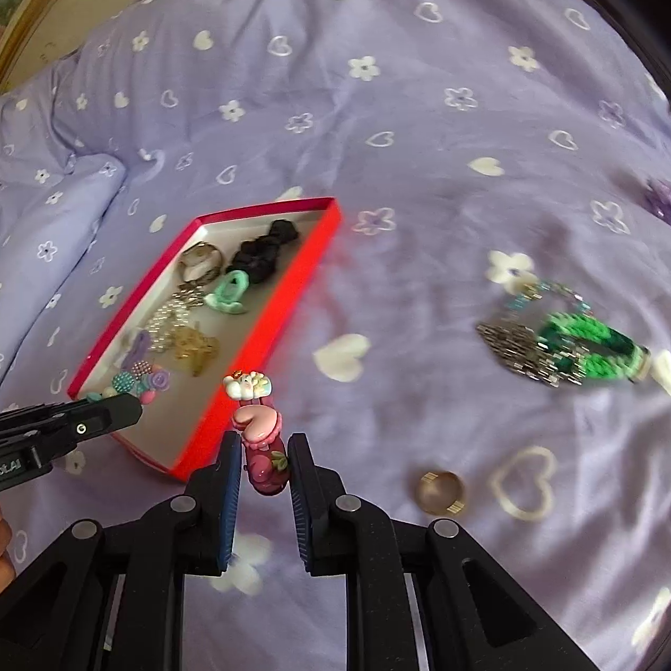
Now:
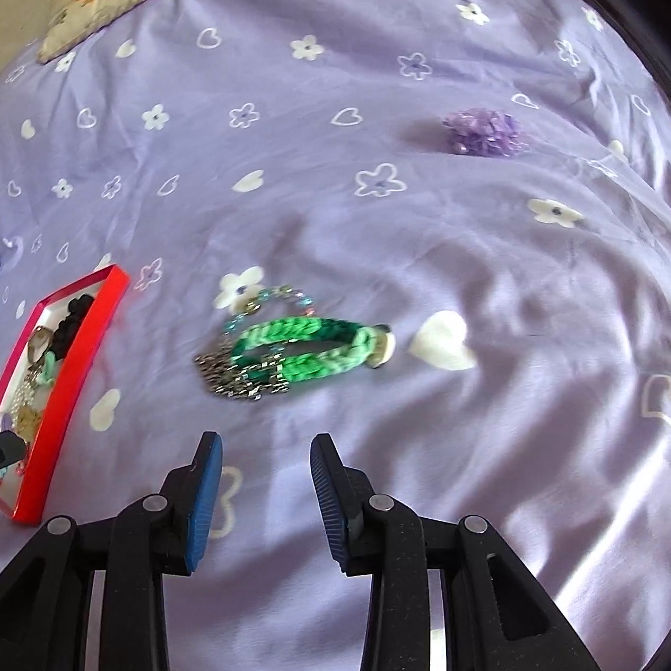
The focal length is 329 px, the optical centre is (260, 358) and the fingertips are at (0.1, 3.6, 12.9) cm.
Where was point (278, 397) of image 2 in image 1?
[573, 387]
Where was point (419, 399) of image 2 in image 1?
[659, 415]
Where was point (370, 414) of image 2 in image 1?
[632, 420]
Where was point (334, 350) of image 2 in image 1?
[619, 358]
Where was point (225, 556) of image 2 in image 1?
[543, 538]
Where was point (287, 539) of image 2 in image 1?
[590, 521]
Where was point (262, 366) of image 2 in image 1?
[567, 355]
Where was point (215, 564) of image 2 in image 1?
[533, 546]
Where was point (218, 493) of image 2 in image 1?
[525, 473]
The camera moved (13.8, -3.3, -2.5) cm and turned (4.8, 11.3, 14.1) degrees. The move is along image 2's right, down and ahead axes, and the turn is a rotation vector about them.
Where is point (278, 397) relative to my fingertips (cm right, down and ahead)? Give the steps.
In image 1: (573, 387)
Lens distortion: too large to triangulate
Depth by eye ≈ 17.5 cm
Right of the camera = (x − centre x) × depth ÷ focal length = (278 − 260) × 17.5 ÷ 329 = 1.0 cm
Down from the camera = (y − centre y) × depth ÷ focal length = (397 − 358) × 17.5 ÷ 329 = 2.1 cm
Offset = (right, down, depth) − fingertips = (1.0, 2.1, 17.5) − (0.1, 3.6, 12.9) = (0.9, -1.5, 4.6) cm
Is that point where the fingertips would close? no
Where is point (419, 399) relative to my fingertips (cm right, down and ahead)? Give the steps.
In image 1: (659, 415)
Lens distortion: too large to triangulate
Depth by eye ≈ 13.9 cm
Right of the camera ≈ 7.4 cm
Down from the camera ≈ 1.9 cm
Offset = (right, down, depth) − fingertips = (7.4, 1.9, 13.9) − (0.1, 3.6, 12.9) = (7.3, -1.7, 1.0) cm
Is that point where the fingertips would close? no
